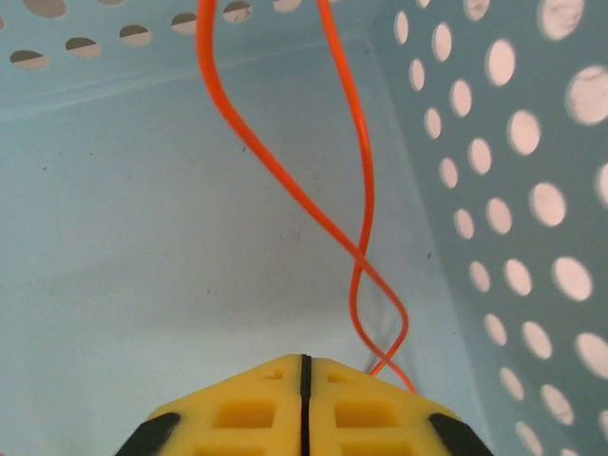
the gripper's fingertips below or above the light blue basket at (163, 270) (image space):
below
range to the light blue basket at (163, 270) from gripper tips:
5 cm
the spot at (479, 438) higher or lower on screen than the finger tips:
lower
